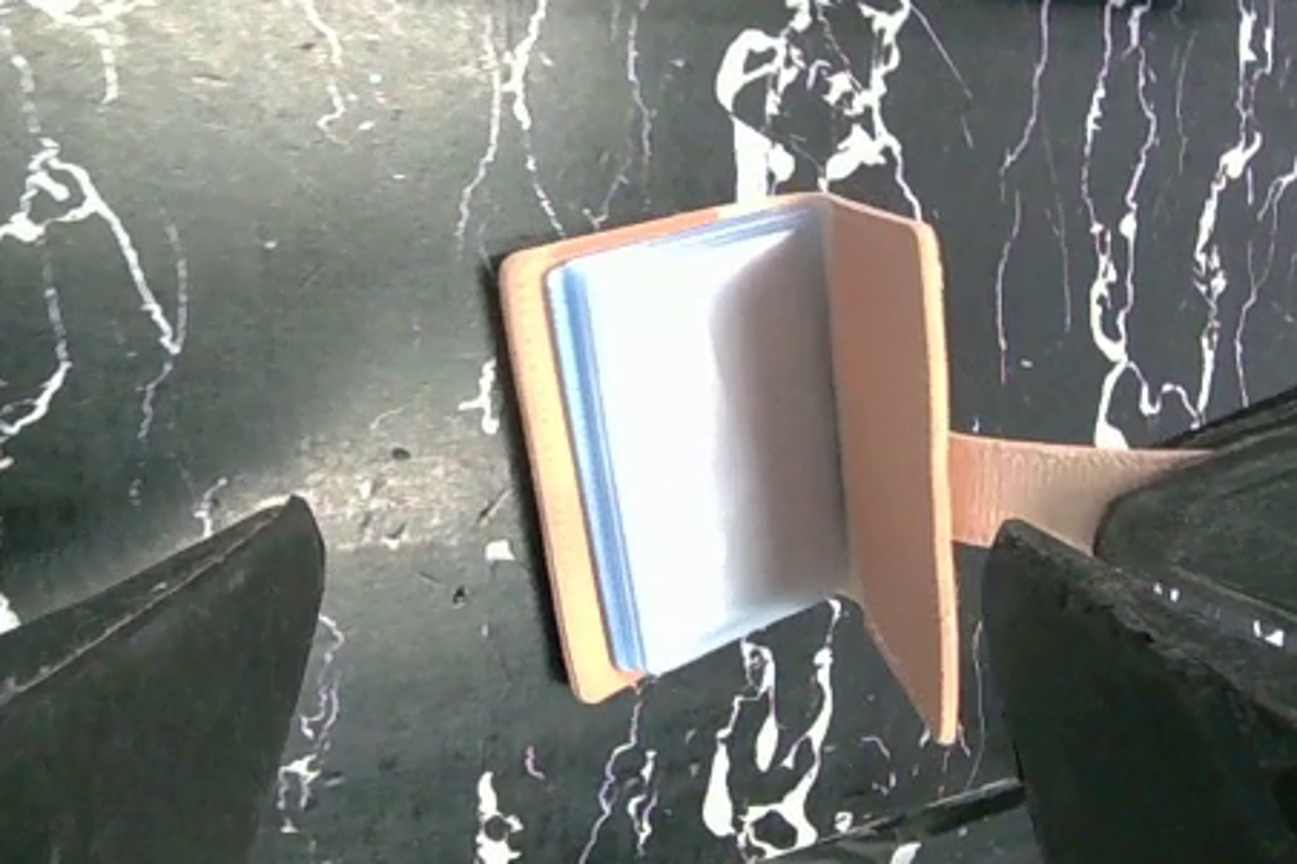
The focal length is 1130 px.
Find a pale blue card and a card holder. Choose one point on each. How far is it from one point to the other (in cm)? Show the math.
Pale blue card: pixel (692, 443), depth: about 25.4 cm
Card holder: pixel (882, 426), depth: about 23.9 cm
Gap across the image: about 4.0 cm
Depth gap = 25.4 - 23.9 = 1.5 cm
Distance = sqrt(gap across the image^2 + depth gap^2) = sqrt(4.0^2 + 1.5^2) = 4.3 cm
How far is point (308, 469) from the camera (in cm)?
22.3
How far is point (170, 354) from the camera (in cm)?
20.6
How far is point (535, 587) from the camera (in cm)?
25.5
